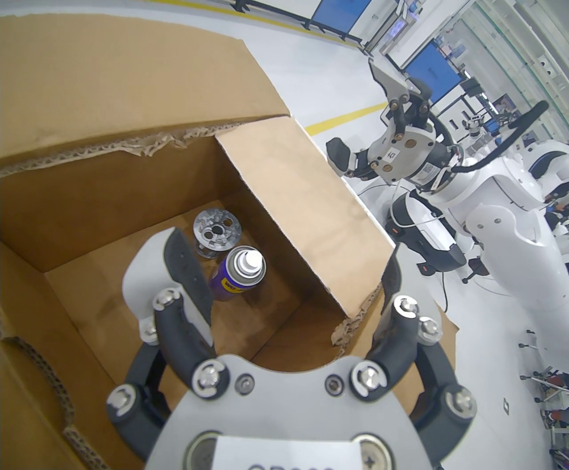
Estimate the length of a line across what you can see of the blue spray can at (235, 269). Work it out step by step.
Physical size ~ 4.3 cm
Opposite edges: (228, 253), (245, 290)
Size in the image = sqrt((245 - 228)**2 + (290 - 253)**2) = 41 px
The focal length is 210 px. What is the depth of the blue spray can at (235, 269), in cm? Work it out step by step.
Distance = focal length * physical size / size in the image = 210 * 4.3 / 41 = 22.0 cm
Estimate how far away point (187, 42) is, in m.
0.21
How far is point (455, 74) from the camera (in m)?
5.51
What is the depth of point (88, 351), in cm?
19.5
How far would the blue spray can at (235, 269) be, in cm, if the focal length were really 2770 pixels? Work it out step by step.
Distance = focal length * physical size / size in the image = 2770 * 4.3 / 41 = 290.5 cm
